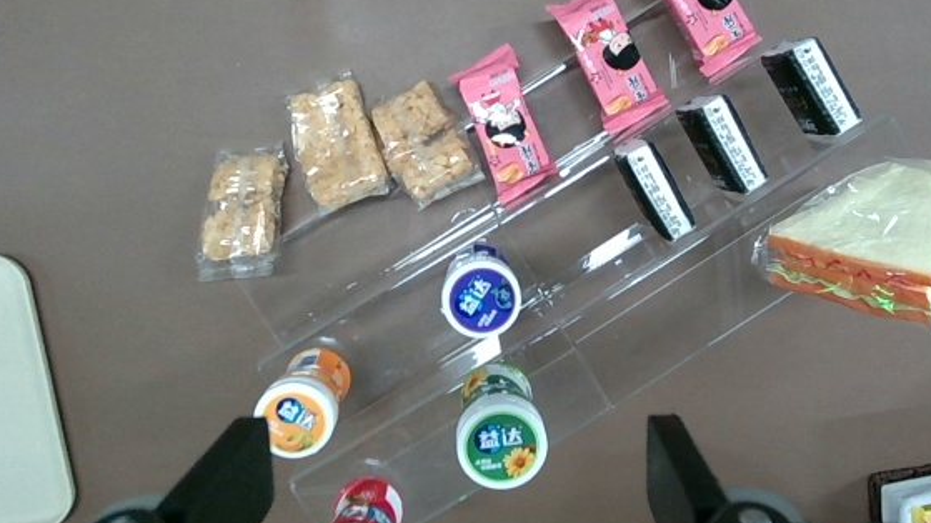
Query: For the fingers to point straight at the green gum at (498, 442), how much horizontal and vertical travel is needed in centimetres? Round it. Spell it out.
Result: zero centimetres right, then twelve centimetres down
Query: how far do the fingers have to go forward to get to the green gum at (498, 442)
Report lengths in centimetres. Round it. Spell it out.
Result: twenty-two centimetres
